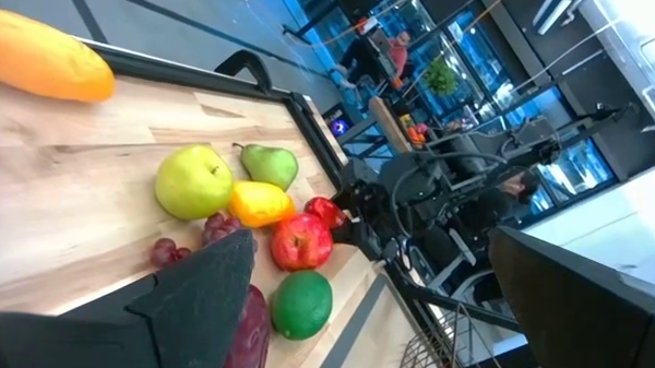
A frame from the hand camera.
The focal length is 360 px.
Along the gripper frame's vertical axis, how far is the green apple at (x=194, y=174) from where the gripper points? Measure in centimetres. Down: 5.7 centimetres.
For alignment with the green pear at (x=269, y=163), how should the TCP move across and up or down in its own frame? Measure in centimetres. Left: 11.4 centimetres, down: 9.3 centimetres.
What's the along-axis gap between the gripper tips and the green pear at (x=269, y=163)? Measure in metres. 0.395 metres.
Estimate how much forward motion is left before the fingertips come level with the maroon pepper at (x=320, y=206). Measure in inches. 16.1 inches.
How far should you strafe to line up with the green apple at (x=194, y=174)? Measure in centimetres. Left: 15.6 centimetres.
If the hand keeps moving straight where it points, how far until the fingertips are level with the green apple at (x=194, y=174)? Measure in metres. 0.238 metres.
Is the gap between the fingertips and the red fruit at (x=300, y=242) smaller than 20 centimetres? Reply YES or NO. NO.
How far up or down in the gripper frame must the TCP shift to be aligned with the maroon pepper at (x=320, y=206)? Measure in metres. Down: 0.167 metres.
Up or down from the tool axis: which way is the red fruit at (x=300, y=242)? Down.
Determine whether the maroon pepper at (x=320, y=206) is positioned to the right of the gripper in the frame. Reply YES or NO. NO.
